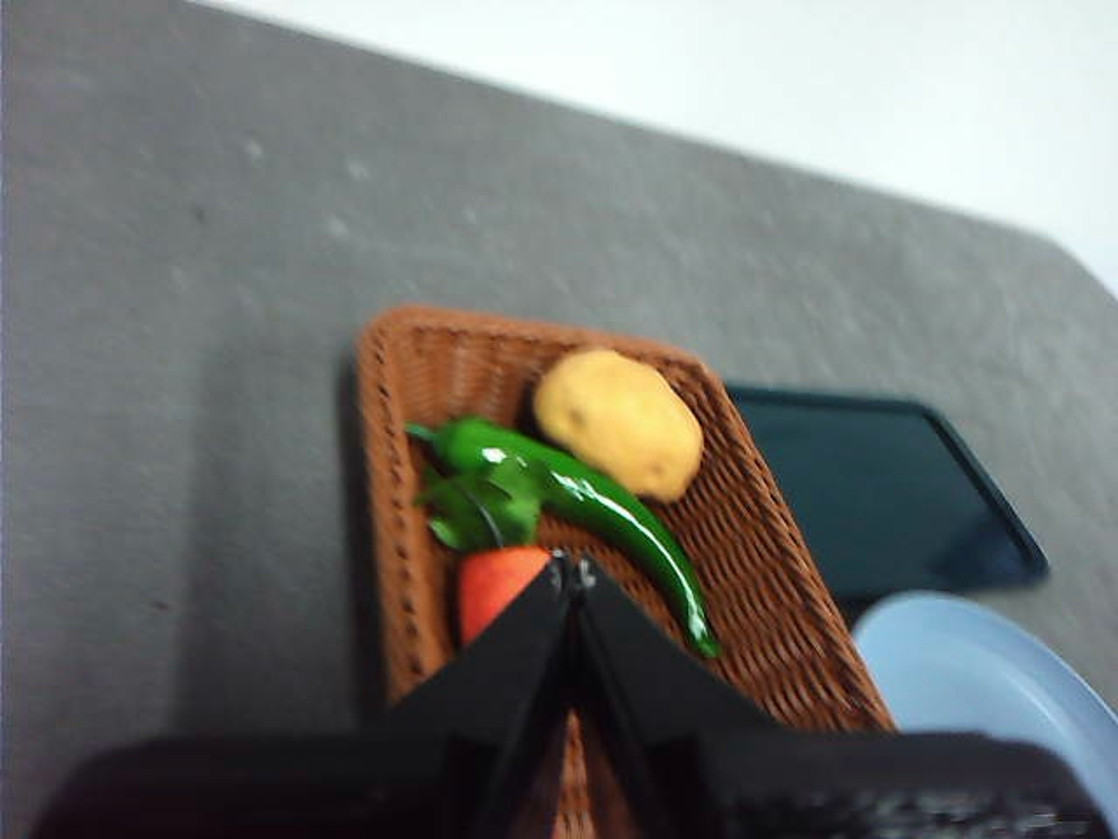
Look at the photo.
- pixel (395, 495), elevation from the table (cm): 6
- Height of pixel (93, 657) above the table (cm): 0
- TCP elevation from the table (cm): 19
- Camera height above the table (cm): 30
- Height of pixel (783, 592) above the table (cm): 5
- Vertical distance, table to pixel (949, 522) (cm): 0
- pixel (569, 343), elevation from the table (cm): 6
